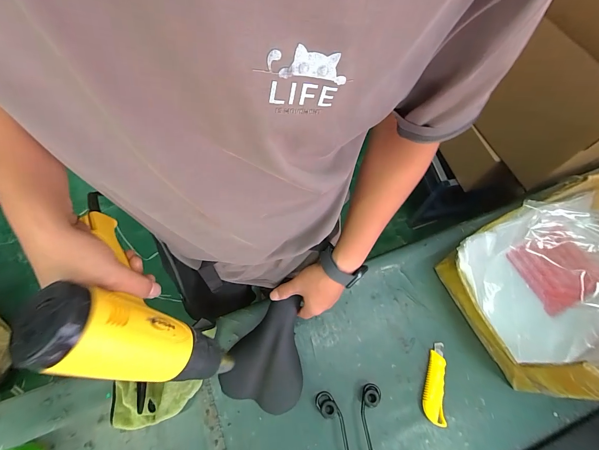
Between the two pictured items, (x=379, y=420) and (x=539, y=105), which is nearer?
(x=379, y=420)

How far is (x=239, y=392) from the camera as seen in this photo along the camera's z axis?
1.808 ft

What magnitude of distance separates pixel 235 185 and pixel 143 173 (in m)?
0.078

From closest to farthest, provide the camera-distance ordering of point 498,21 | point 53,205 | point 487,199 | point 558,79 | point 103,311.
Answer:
1. point 498,21
2. point 103,311
3. point 53,205
4. point 558,79
5. point 487,199

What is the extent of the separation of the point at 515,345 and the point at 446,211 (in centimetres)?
91.4

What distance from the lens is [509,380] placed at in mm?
597

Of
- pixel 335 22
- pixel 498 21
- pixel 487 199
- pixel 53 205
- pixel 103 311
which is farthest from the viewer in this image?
pixel 487 199

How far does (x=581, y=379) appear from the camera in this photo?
439mm

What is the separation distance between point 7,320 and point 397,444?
5.289 ft

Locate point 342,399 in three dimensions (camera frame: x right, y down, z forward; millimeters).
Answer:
(87, 348, 589)

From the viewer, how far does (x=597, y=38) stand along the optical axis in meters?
0.919

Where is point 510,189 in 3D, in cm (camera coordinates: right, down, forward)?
(89.4, -14.9, 125.1)

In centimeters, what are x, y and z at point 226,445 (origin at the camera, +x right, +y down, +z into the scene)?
(-13.6, 41.3, 55.3)

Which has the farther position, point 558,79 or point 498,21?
point 558,79

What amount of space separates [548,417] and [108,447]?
856mm

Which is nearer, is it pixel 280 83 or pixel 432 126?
pixel 280 83

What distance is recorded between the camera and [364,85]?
19.7 centimetres

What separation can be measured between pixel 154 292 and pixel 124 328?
7.7cm

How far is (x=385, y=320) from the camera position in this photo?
2.141 feet

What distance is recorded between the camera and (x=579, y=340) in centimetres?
60.4

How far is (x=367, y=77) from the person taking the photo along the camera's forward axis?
0.193 metres

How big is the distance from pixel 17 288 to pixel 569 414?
1959mm

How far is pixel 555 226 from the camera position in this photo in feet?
2.201
